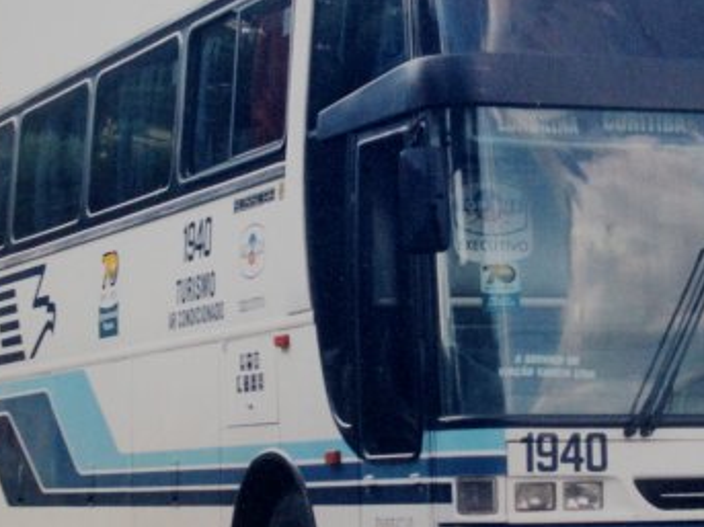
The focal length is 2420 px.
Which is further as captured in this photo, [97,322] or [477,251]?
[97,322]

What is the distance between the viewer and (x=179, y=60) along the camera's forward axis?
46.5 ft

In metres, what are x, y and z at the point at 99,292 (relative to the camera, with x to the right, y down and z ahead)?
(-1.59, 0.18, 15.34)

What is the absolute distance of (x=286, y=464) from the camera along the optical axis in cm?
1235

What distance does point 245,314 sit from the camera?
12.9m

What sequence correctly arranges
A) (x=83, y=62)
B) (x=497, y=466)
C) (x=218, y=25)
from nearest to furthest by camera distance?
(x=497, y=466), (x=218, y=25), (x=83, y=62)

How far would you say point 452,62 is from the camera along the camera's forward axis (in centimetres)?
1073

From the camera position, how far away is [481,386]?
10.4 m

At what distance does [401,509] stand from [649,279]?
60.2 inches

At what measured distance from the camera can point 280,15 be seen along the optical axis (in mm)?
12731

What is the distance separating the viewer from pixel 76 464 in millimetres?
15808

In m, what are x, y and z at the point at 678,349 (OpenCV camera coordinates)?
(1.42, 0.38, 10.51)

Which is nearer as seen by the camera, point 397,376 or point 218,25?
point 397,376

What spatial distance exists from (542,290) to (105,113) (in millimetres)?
5669

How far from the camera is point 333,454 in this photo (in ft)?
38.4

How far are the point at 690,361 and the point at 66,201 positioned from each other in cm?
660

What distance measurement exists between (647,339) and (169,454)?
4.37 meters

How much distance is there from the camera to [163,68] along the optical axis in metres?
14.5

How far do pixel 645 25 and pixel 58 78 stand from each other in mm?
6483

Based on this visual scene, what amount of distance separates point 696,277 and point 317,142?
2.25 metres

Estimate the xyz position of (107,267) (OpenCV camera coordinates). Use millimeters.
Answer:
(-1527, 26, 15182)

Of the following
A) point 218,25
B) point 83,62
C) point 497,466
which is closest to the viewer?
point 497,466
